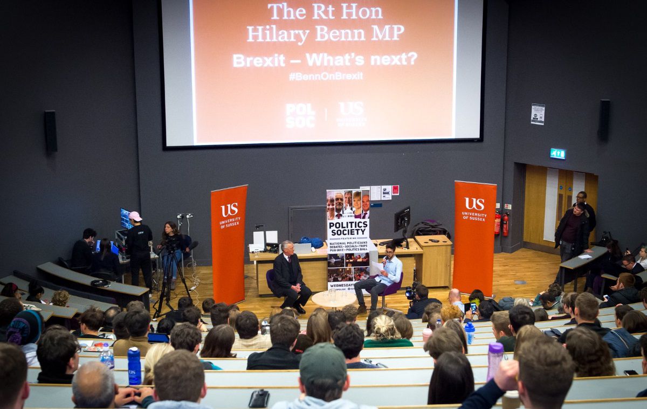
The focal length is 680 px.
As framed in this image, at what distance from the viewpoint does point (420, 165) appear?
12055 mm

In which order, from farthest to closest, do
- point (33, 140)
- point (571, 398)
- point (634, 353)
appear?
point (33, 140) > point (634, 353) > point (571, 398)

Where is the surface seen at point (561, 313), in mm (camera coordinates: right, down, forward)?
(2675, 1230, 7586)

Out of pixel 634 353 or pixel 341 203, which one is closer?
pixel 634 353

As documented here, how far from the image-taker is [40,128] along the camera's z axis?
31.7 ft

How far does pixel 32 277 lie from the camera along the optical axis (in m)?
9.18

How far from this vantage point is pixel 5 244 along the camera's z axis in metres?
9.01

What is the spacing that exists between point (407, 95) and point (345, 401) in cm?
942

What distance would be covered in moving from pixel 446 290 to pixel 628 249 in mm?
2873

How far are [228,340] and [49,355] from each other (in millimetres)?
1536

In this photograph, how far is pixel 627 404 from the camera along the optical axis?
3.37 m

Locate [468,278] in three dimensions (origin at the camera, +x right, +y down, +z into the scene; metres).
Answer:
(2.20, 1.13, 10.21)

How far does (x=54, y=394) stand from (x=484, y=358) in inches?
114

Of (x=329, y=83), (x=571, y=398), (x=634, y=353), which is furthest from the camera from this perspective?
(x=329, y=83)

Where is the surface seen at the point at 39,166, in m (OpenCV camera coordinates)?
(-4.06, -0.54, 9.66)

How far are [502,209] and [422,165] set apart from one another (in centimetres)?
179

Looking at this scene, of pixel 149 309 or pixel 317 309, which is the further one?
pixel 149 309

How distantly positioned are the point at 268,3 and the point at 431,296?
550cm

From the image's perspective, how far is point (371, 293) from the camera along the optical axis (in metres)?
9.58

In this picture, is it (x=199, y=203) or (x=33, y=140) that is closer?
(x=33, y=140)

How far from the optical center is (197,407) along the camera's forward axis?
9.29 ft

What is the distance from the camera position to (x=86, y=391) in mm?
3232

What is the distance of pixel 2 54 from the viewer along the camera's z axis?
28.8 ft
